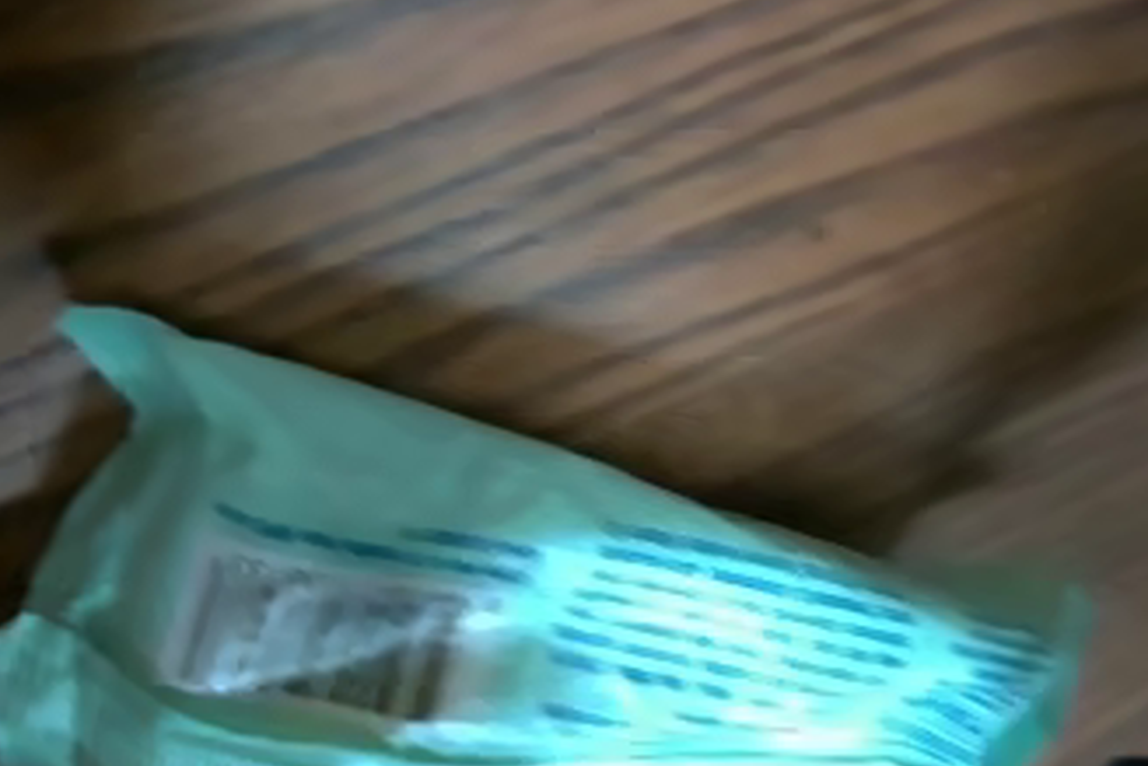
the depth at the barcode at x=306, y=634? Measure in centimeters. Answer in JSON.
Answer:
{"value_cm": 10.0}
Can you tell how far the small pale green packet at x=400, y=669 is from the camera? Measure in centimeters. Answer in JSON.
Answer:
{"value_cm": 10.5}
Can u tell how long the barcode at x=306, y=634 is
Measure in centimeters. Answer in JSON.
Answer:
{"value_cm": 2.3}
